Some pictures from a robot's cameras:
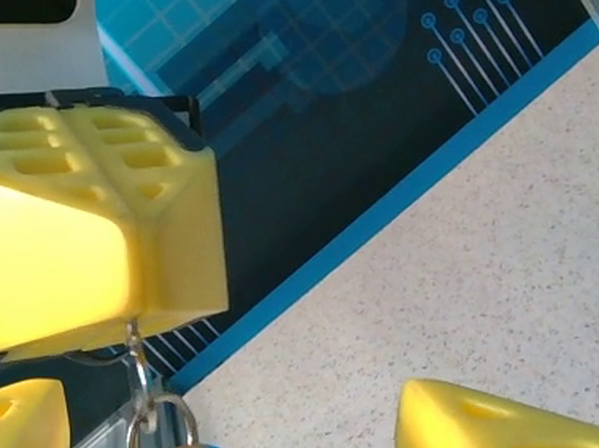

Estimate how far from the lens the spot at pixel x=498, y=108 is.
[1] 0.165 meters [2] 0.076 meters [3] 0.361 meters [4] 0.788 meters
[4] 0.788 meters
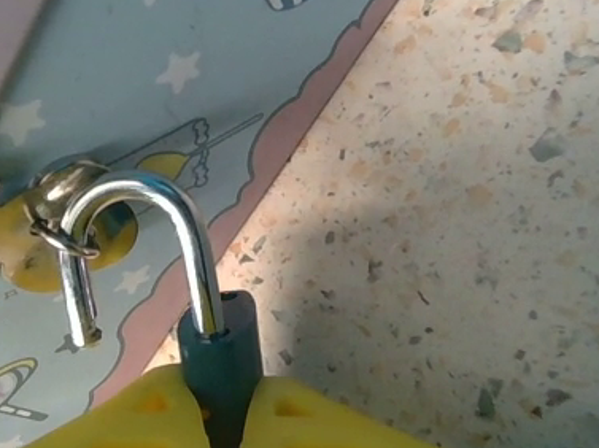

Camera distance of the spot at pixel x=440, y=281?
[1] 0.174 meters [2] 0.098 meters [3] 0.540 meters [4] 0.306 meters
[2] 0.098 meters
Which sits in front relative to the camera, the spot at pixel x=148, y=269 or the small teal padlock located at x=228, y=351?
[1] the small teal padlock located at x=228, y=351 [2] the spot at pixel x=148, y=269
[1] the small teal padlock located at x=228, y=351
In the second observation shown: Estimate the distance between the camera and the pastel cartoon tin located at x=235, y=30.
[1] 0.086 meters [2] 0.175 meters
[1] 0.086 meters
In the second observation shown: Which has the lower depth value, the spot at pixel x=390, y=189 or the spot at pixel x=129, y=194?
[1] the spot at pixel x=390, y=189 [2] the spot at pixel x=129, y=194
[2] the spot at pixel x=129, y=194
